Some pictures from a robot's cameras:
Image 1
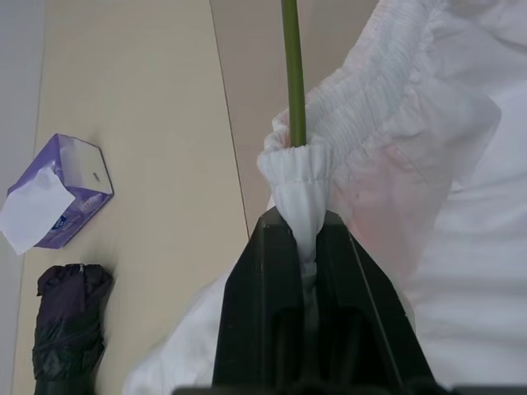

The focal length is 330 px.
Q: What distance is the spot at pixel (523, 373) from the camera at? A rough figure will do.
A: 164 millimeters
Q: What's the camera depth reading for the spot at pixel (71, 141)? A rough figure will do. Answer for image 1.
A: 404 millimeters
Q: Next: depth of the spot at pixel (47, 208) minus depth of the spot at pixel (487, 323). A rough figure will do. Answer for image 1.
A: 189 millimeters
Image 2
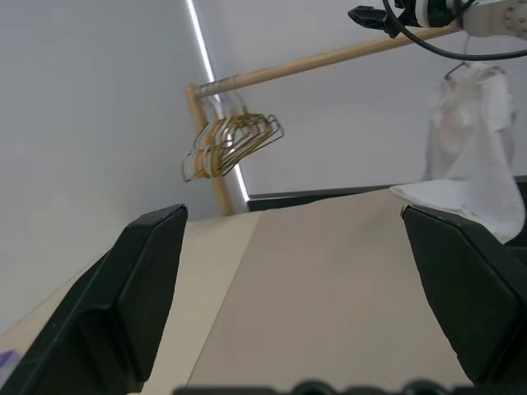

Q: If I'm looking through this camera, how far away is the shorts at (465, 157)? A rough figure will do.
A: 548 millimeters
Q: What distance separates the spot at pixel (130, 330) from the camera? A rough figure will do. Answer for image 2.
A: 63 millimeters
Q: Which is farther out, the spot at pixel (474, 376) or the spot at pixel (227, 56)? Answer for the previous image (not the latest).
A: the spot at pixel (227, 56)
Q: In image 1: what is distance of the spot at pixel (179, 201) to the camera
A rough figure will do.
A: 335 millimeters
